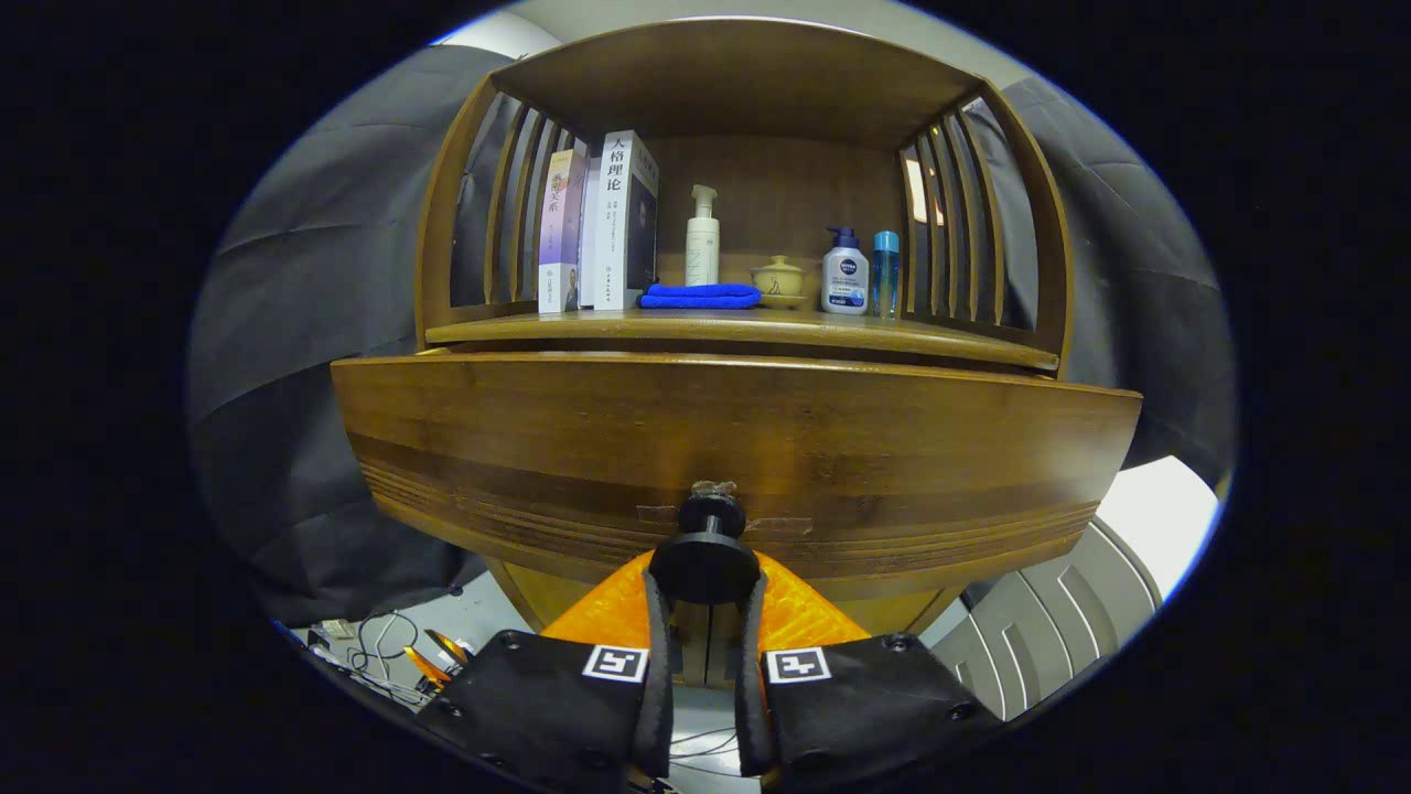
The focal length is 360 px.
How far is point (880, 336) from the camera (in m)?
0.202
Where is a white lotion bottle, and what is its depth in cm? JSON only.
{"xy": [702, 227], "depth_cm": 40.8}
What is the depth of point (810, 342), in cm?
21.0
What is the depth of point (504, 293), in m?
0.354
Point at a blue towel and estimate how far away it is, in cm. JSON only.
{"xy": [712, 296], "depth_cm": 38.9}
